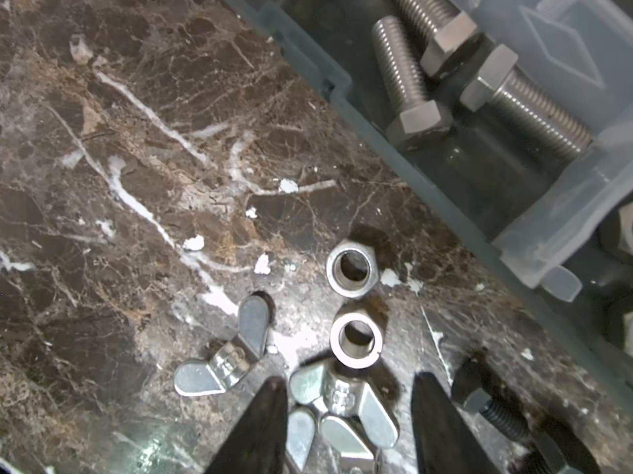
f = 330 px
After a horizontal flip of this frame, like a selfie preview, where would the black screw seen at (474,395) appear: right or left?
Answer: Left.
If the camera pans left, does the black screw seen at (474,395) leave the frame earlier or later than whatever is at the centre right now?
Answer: Earlier.
